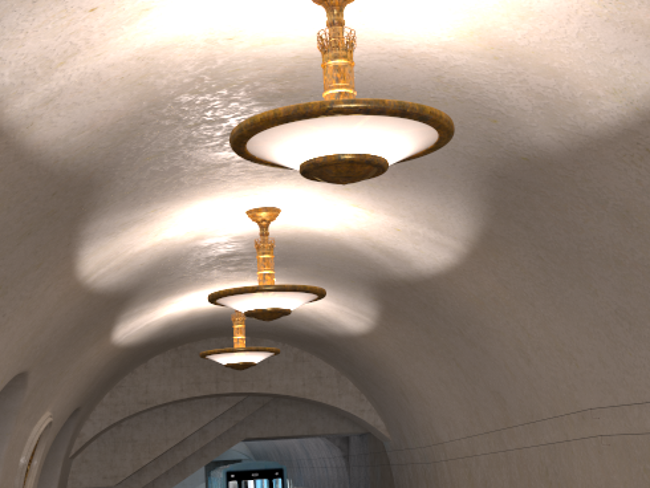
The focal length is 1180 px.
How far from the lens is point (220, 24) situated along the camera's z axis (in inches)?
225

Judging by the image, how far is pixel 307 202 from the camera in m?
9.84

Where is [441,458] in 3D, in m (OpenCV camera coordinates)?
(1.61, 2.96, 16.22)

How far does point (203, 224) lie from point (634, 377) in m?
3.89

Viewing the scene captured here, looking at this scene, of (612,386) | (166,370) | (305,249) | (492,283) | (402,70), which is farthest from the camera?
(166,370)

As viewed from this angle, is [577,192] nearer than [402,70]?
No

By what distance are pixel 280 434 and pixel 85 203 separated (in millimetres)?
14341

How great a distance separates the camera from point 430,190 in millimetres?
8761

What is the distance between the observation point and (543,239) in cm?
849

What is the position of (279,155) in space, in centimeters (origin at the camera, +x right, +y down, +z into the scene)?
(-20, -39, 520)

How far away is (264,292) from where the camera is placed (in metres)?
9.55

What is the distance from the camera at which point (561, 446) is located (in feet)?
36.1

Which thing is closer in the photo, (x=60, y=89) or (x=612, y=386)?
(x=60, y=89)

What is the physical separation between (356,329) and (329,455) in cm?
1307

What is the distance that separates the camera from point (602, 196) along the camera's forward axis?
7.23 metres

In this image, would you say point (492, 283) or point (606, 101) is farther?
point (492, 283)

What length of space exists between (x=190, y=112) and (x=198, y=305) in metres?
8.47

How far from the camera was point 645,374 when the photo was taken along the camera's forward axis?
8563mm

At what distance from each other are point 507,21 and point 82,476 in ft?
51.0

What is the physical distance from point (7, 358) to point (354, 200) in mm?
3207

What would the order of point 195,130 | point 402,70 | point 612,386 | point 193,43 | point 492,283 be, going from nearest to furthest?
point 193,43 → point 402,70 → point 195,130 → point 612,386 → point 492,283

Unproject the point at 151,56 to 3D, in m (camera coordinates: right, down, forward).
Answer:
(-0.85, -0.93, 5.84)

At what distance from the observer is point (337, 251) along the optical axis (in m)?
11.6
